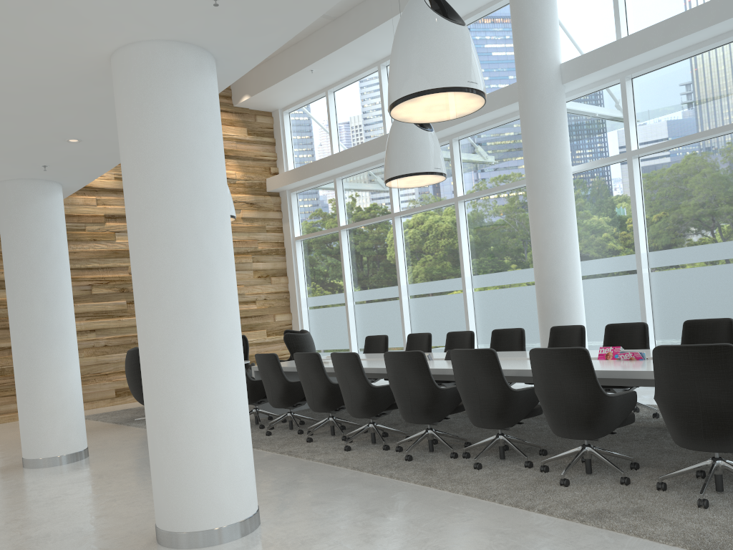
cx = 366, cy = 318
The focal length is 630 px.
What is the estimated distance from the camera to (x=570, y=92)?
30.6 ft

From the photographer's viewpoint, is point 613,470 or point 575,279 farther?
point 575,279

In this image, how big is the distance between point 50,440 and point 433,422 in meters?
4.20

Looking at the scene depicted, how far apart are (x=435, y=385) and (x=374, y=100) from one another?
8780 mm

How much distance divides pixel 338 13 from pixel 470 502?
9814mm

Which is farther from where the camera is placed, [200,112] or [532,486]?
[532,486]

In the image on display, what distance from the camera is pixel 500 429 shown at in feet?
17.0

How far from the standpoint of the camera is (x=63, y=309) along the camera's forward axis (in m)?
6.98

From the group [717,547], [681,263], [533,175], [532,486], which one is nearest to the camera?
[717,547]

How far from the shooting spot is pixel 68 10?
3408 millimetres

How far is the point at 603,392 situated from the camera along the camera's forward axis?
4265mm

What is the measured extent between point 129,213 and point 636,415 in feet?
17.2

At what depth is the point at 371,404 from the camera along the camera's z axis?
6077mm

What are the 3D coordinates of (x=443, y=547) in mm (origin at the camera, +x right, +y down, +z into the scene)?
(427, 1267, 3521)

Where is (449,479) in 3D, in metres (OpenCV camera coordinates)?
(0.63, 1.22, 4.84)

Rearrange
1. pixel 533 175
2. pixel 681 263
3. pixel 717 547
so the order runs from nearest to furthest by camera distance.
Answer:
pixel 717 547
pixel 681 263
pixel 533 175

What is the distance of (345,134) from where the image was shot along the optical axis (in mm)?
13358

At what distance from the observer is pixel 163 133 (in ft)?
12.6

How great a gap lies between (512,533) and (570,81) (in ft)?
23.8

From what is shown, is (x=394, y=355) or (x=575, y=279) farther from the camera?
(x=575, y=279)

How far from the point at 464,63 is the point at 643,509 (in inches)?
146

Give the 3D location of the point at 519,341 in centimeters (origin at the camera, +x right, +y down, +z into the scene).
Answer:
(187, 27, 775)

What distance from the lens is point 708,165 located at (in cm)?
809
